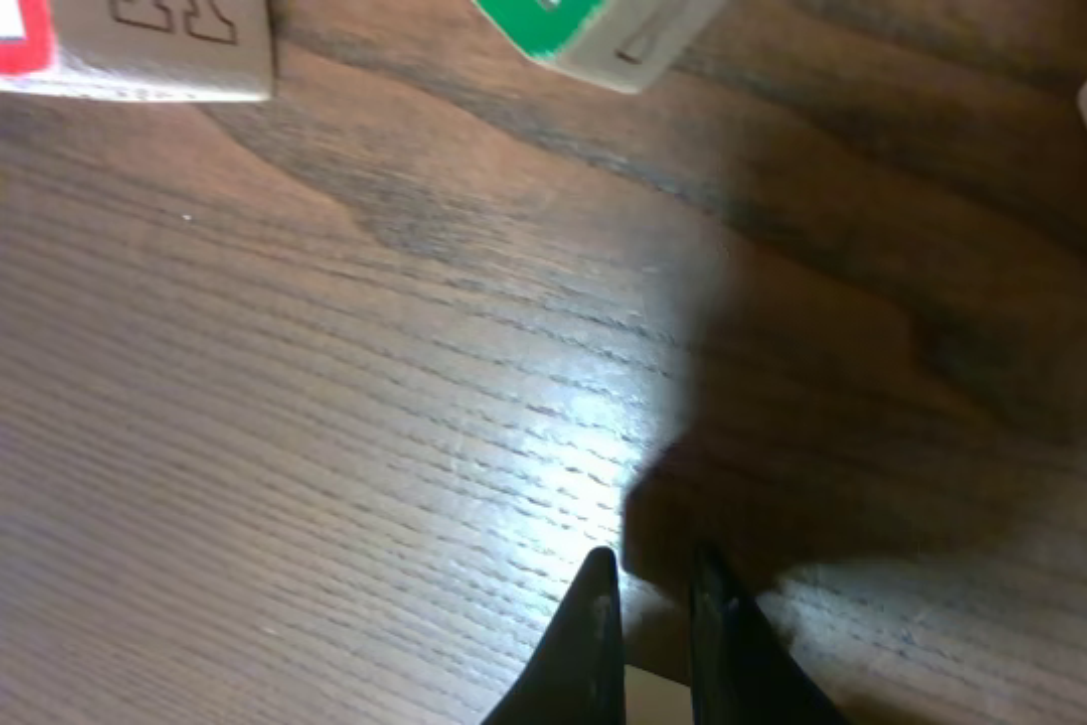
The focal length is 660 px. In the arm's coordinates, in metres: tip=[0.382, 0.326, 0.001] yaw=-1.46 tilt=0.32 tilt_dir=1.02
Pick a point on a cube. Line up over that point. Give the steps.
Cube: at (89, 49)
Going straight down, the gripper lands at: (647, 572)
Error right in the image ≈ -0.055 m
Error up in the image ≈ 0.072 m
Image right, in the arm's axes = (cos(yaw), sin(yaw)) = (cos(-1.46), sin(-1.46)) = (0.111, -0.994)
Image up, in the arm's axes = (-sin(yaw), cos(yaw)) = (0.994, 0.111)
Move = error right · image right + error up · image up = -0.055 · (0.111, -0.994) + 0.072 · (0.994, 0.111) = (0.065, 0.063) m
Goal = tip + move = (0.382, 0.326) + (0.065, 0.063) = (0.447, 0.389) m
Length of the move = √(0.065² + 0.063²) = 0.091 m
Lined up already (within 0.02 m)? 0.091 ≥ 0.02, so no
